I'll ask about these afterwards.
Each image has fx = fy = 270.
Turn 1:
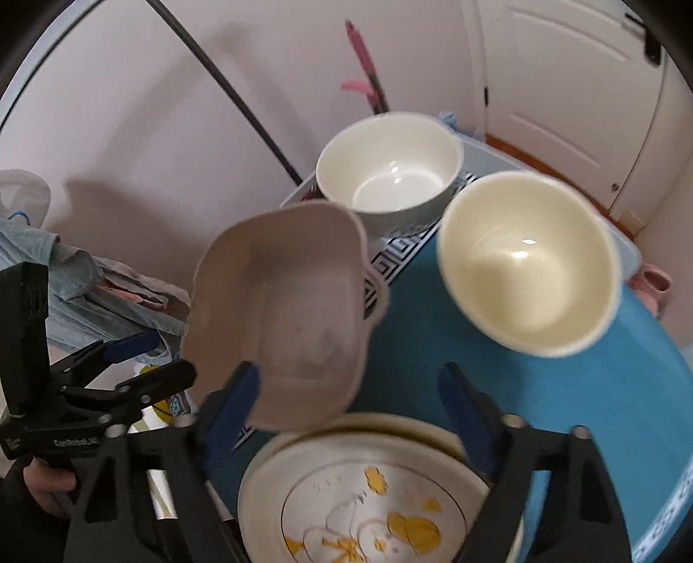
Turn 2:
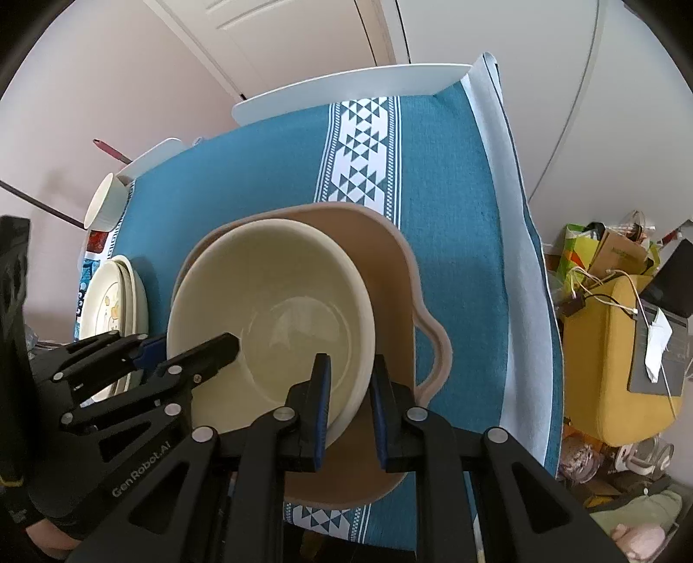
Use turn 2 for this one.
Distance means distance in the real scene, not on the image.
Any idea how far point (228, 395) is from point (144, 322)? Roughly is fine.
roughly 0.17 meters

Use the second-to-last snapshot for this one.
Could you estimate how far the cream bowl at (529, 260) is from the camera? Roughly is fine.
0.15 meters or so.

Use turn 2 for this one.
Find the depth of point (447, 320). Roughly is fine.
0.15 meters, roughly.

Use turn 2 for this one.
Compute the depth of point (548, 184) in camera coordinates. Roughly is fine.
Point (548, 184) sits about 0.46 meters away.

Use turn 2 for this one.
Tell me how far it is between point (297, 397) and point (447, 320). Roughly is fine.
0.10 meters or so.

